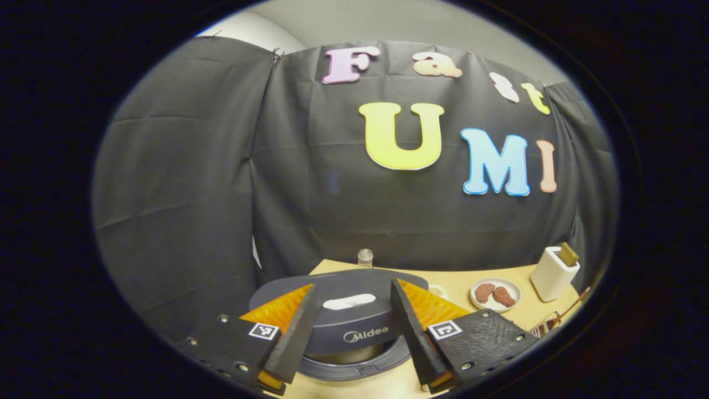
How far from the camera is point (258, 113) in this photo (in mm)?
746

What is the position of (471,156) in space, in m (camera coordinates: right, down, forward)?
(0.453, -0.195, 0.558)

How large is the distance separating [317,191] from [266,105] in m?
0.62

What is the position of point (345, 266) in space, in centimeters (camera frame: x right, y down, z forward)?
(-3.8, 32.0, 71.6)

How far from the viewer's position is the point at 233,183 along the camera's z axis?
2.172 ft

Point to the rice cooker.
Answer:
[355,311]

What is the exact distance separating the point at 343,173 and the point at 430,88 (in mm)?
578

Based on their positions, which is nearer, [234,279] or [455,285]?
[455,285]

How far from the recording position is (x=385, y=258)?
27.15 inches

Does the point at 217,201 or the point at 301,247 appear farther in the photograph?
the point at 301,247

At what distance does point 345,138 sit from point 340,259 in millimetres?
585

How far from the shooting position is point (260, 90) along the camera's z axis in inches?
27.99

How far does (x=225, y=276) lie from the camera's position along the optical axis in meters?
0.57

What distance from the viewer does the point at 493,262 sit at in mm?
585

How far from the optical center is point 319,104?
0.69 metres

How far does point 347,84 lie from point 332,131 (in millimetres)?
293

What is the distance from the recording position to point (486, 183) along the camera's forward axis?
1.820ft
